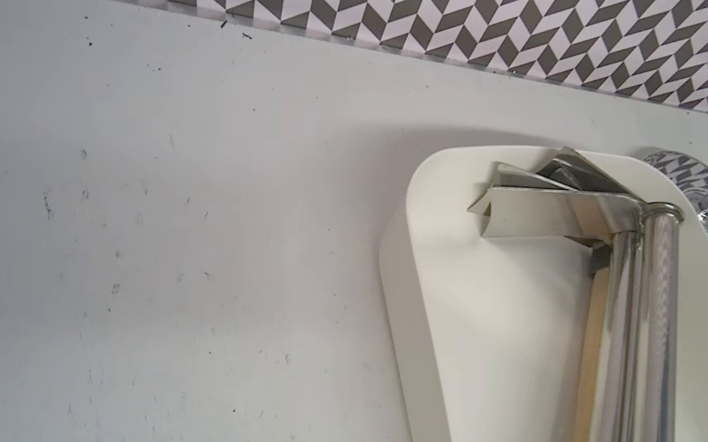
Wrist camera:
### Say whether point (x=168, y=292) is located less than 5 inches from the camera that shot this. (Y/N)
N.

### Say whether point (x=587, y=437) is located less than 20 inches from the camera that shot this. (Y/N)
Y.

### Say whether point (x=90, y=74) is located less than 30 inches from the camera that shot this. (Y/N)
Y.

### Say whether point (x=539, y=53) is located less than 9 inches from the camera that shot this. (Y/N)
N.

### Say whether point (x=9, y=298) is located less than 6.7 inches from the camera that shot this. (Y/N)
N.

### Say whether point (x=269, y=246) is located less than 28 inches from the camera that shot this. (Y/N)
Y.

